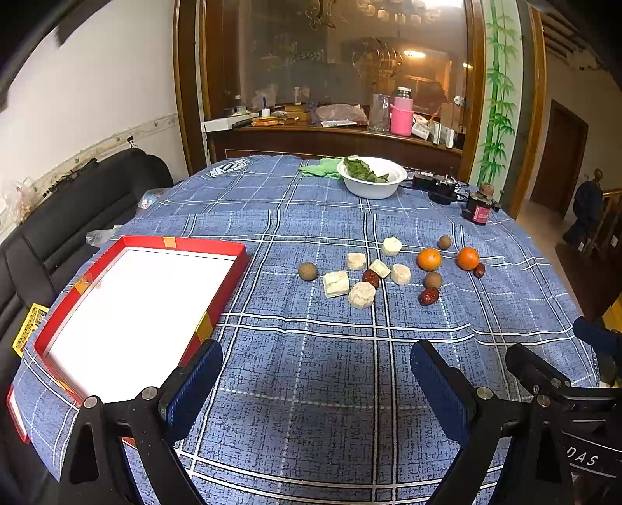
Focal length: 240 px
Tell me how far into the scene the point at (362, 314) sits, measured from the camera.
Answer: Depth: 0.248 meters.
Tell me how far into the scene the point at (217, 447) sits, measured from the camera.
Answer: Depth: 0.142 meters.
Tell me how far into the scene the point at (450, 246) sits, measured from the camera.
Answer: Depth: 0.332 meters.
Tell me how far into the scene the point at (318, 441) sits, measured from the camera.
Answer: Depth: 0.152 meters.
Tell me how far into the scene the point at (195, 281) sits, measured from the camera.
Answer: Depth: 0.281 meters.
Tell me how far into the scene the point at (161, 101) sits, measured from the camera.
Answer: Depth: 1.014 meters.
